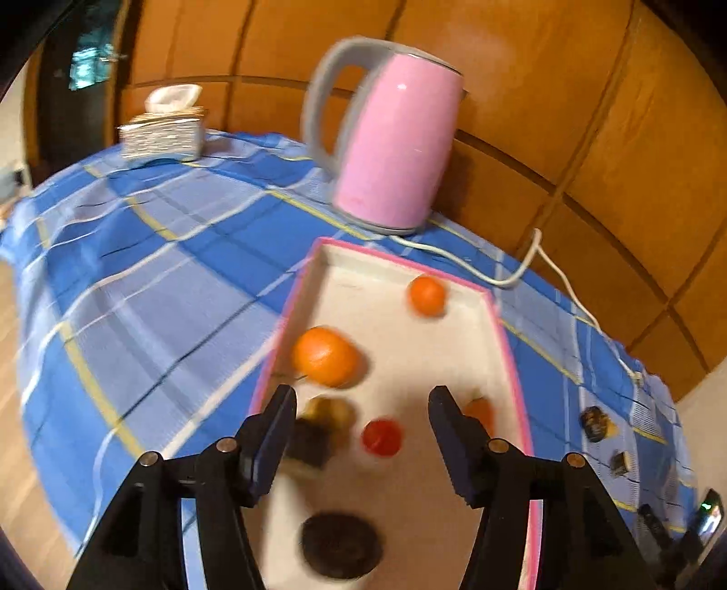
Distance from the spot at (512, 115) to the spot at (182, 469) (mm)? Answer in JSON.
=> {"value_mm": 550}
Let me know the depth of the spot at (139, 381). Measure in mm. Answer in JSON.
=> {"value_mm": 146}
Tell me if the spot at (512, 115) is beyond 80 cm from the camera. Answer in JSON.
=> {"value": false}
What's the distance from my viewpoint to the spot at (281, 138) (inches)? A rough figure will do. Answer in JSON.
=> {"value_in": 21}
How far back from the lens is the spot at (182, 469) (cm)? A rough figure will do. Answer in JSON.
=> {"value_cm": 6}
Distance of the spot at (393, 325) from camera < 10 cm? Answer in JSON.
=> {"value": false}
